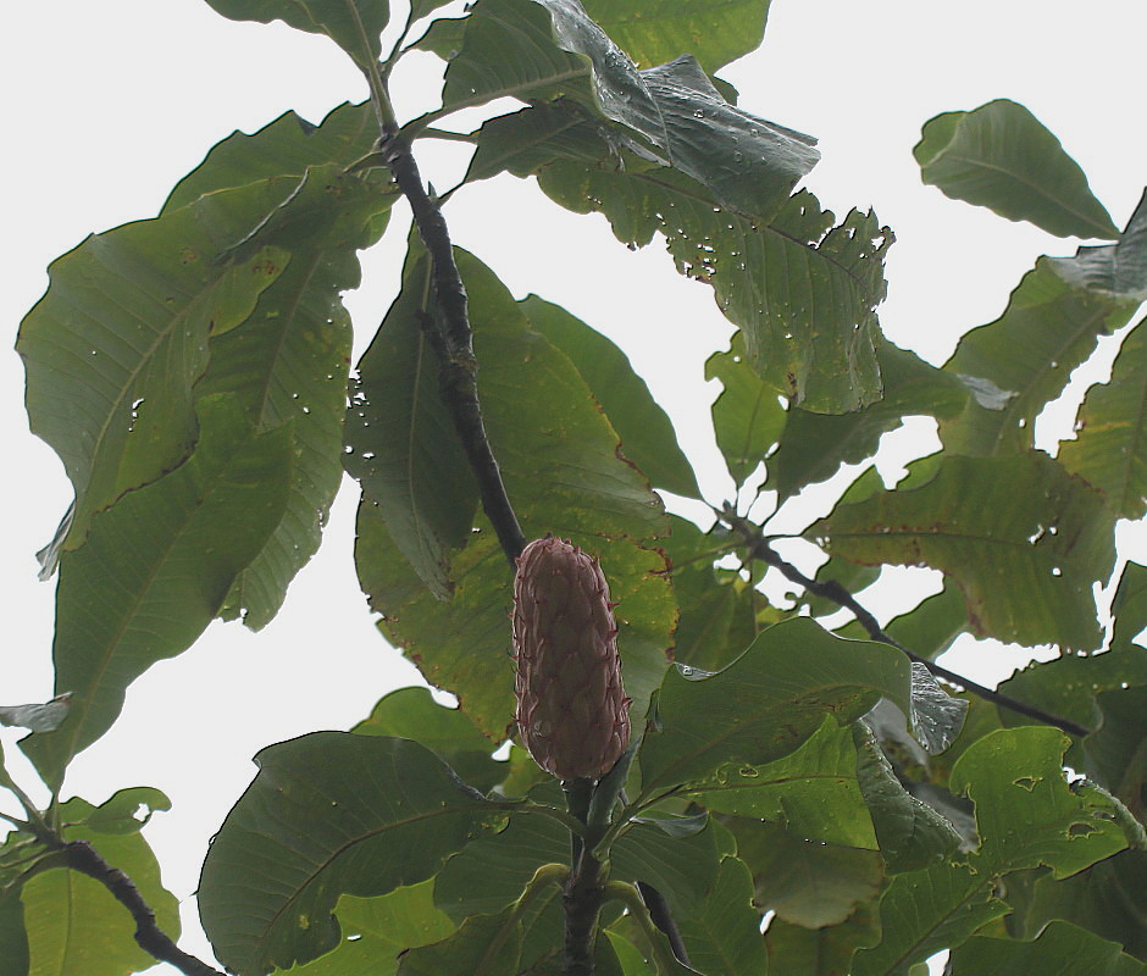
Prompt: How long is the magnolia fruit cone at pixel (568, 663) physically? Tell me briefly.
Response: It's 124 mm long.

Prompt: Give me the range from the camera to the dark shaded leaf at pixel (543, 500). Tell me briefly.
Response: The camera is 1173 mm from the dark shaded leaf at pixel (543, 500).

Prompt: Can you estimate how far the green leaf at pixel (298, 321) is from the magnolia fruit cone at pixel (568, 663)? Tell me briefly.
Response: Estimated: 412 mm.

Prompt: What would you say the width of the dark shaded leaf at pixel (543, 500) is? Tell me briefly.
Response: 195 mm

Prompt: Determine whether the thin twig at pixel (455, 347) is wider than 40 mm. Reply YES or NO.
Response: NO.

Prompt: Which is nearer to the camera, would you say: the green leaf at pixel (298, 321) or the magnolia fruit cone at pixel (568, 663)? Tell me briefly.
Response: It's the magnolia fruit cone.

